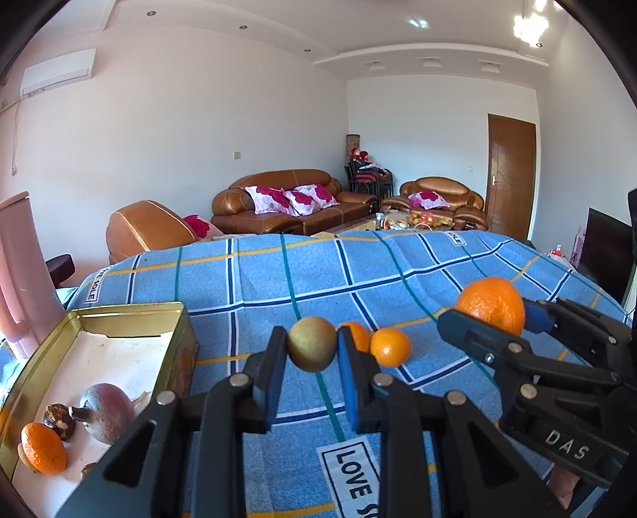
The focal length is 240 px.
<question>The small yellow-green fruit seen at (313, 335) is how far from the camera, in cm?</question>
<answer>Depth: 10.9 centimetres.</answer>
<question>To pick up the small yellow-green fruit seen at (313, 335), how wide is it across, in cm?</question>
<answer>It's about 2.3 centimetres across.</answer>
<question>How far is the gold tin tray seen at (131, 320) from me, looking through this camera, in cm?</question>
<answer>I'd estimate 22.9 centimetres.</answer>
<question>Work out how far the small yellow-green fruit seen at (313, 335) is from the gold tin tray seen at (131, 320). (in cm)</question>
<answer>Just about 24.9 centimetres.</answer>
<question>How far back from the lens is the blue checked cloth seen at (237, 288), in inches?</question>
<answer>It's 12.0 inches away.</answer>
